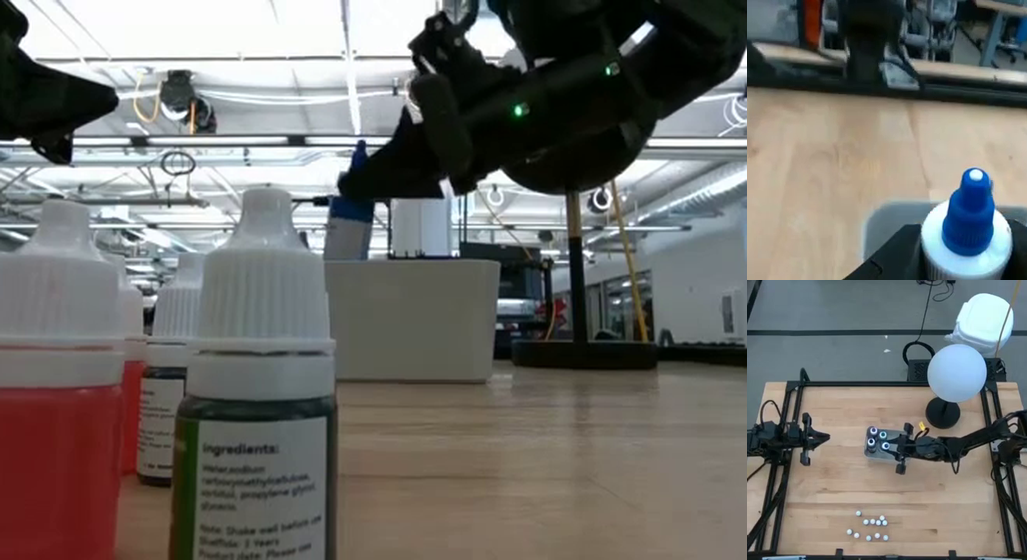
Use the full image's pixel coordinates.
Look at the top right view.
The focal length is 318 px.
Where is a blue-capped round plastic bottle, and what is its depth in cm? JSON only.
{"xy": [966, 244], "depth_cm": 8.2}
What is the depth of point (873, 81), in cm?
47.7
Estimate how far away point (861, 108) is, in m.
0.451
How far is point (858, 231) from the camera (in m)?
0.281
